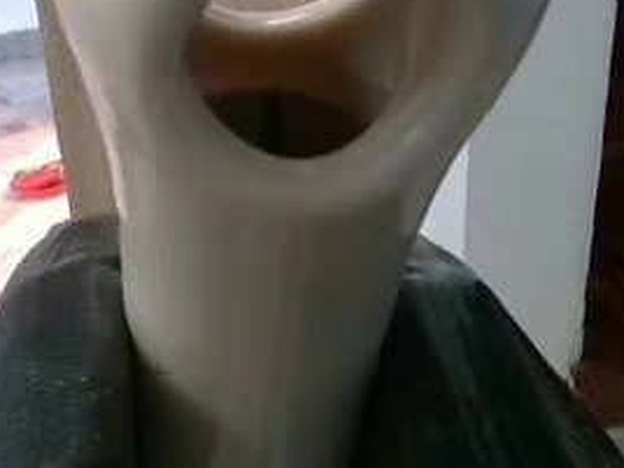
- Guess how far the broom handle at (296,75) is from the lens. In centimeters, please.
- 6.9 cm
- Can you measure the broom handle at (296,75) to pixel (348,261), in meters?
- 0.015 m
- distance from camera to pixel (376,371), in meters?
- 0.076 m
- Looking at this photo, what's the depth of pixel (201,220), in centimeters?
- 6.1 cm
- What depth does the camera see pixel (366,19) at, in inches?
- 2.6 in
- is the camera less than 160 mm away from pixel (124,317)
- yep
